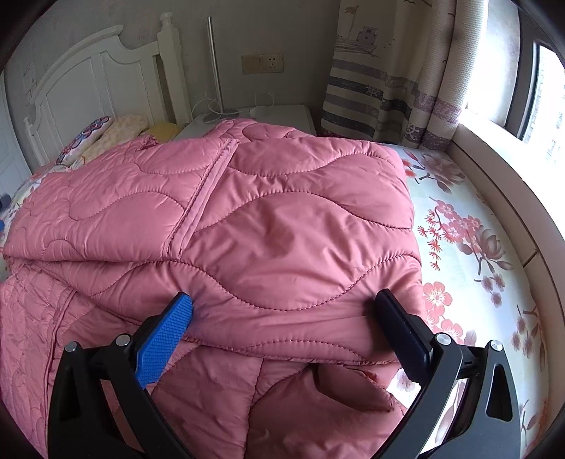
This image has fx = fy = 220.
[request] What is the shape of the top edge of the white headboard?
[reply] Curved, rising in an arch
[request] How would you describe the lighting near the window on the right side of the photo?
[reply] Bright daylight enters from the right, leaving the window area very pale.
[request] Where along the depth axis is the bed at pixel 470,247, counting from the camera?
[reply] 0.157 metres
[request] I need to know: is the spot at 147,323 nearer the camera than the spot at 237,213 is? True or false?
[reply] true
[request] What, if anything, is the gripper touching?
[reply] Pink quilted fabric
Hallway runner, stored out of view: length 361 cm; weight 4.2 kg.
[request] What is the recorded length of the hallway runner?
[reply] 361 cm
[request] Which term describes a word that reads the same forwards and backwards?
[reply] A palindrome
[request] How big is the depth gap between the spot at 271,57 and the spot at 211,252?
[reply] 0.563 metres
